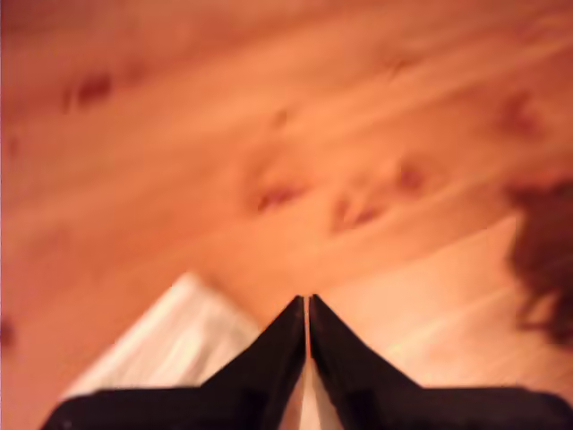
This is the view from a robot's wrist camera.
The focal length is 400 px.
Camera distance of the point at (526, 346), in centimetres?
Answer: 29.3 cm
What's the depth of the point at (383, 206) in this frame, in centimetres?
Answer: 34.8 cm
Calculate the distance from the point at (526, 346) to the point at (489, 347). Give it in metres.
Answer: 0.027 m
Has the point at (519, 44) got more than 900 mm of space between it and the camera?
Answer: No
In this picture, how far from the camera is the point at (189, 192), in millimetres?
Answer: 354 mm
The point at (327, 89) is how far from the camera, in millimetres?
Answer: 408 mm
